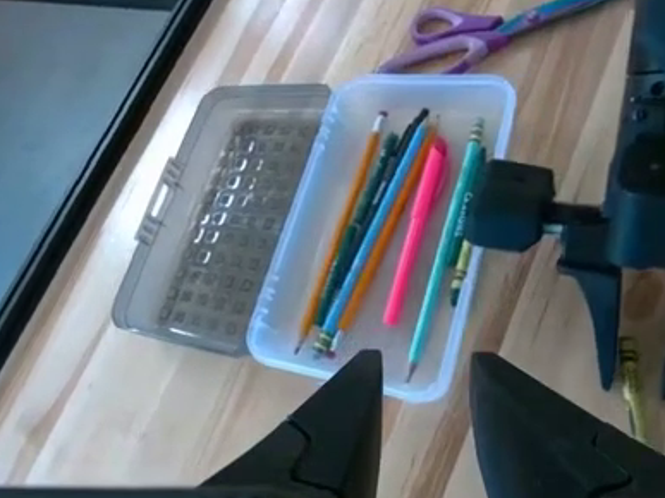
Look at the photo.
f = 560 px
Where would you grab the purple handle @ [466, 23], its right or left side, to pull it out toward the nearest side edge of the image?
Right.
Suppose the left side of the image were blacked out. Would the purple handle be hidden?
No.
